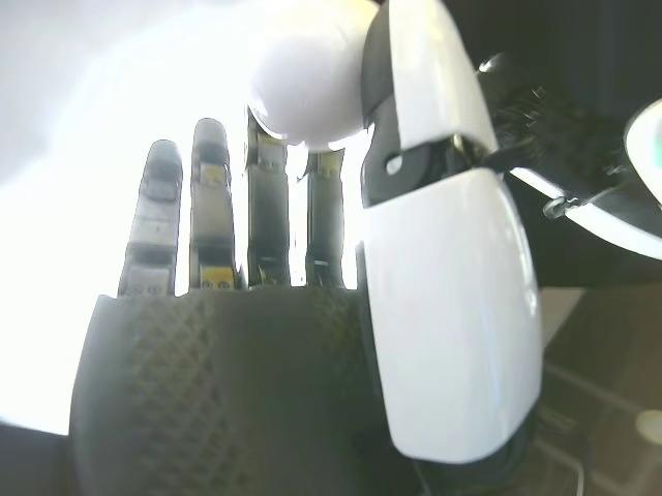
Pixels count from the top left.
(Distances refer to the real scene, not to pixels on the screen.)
| distance the spot at (637, 208) to the spot at (603, 171) | 1 in |
| the spot at (603, 171) range from camera | 7 in |
| camera-to-spot at (612, 205) distance | 7 in |
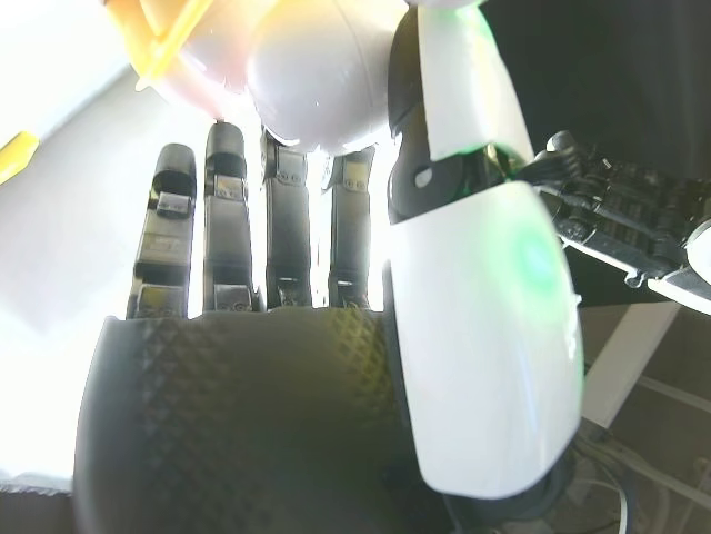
| the spot at (597, 195) range from camera | 8 in |
| camera-to-spot at (618, 220) distance | 8 in |
